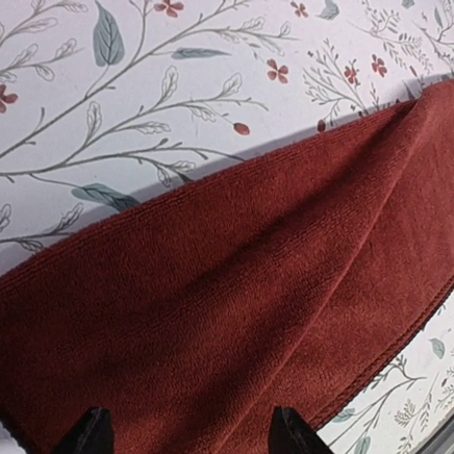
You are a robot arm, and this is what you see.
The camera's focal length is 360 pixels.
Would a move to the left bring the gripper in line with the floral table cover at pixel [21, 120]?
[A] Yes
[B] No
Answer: [A]
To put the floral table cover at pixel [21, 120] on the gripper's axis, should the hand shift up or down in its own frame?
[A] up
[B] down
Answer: [A]
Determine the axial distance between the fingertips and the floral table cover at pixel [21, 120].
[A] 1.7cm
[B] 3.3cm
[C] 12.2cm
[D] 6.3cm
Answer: [D]
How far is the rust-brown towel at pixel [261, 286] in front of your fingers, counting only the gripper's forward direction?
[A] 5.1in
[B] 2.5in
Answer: [B]
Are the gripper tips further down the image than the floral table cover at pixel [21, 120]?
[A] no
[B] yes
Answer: [B]
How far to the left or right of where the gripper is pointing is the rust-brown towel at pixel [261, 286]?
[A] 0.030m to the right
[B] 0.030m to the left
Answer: [A]
